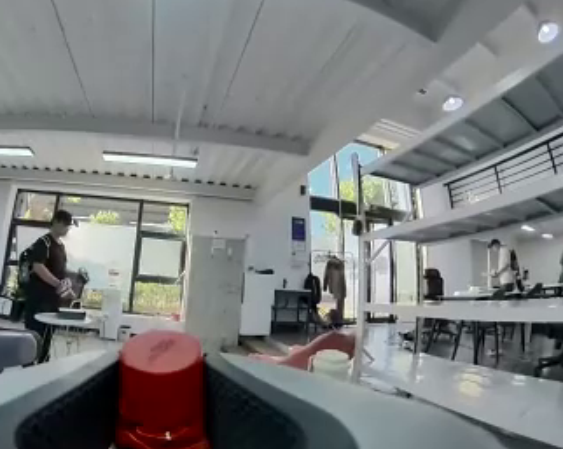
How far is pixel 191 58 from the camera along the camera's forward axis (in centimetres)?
190.4

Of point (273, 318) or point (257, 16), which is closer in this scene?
point (257, 16)

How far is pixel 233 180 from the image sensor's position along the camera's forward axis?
4661 mm

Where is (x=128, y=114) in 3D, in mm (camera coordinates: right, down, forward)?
(-1588, -1263, 2427)

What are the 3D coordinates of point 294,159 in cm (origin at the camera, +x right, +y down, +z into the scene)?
(20.5, -89.2, 379.0)

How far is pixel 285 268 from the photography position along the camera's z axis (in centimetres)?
512.9

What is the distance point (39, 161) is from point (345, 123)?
14.995 feet

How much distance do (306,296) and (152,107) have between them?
4104mm

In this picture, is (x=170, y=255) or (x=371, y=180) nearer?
(x=170, y=255)

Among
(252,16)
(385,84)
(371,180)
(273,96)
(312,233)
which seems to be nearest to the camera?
(252,16)

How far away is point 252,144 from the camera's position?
10.352 feet

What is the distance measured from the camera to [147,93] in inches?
86.39

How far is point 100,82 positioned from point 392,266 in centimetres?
697.0

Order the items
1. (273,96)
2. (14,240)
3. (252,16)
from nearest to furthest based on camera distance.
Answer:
1. (252,16)
2. (273,96)
3. (14,240)

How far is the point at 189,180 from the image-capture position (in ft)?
14.750

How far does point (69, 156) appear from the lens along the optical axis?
3071mm

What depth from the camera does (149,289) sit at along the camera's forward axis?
400.0cm

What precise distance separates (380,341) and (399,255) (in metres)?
2.811

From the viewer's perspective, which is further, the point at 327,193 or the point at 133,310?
the point at 327,193

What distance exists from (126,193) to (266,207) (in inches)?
104.33

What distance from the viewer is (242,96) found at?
2.501m

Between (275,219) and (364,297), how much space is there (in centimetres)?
360.8

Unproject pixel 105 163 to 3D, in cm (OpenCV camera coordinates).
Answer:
(-272.4, -103.4, 349.6)
